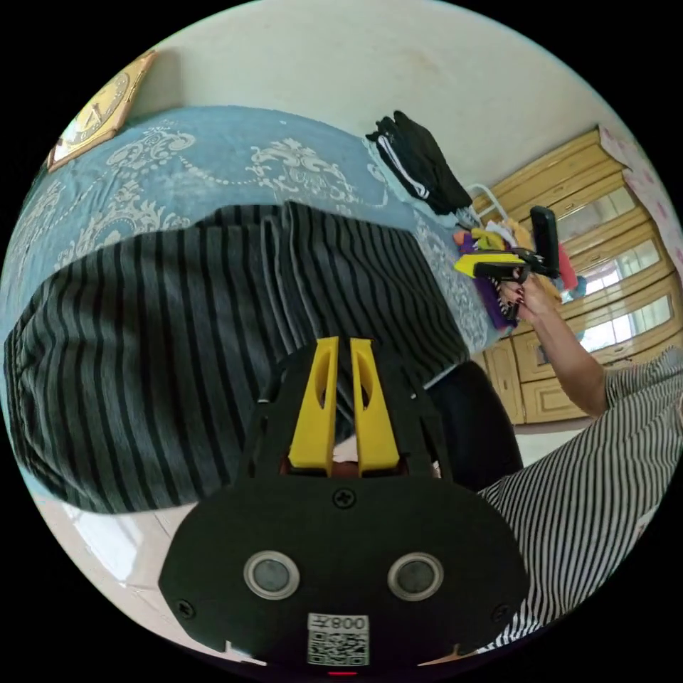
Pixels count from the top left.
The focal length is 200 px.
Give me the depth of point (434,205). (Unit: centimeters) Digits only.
60.1
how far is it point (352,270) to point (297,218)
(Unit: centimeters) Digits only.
11.5
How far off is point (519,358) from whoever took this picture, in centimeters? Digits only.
133.1
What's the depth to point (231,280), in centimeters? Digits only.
21.1
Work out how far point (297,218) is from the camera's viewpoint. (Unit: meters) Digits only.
0.246
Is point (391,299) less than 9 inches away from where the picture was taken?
nope
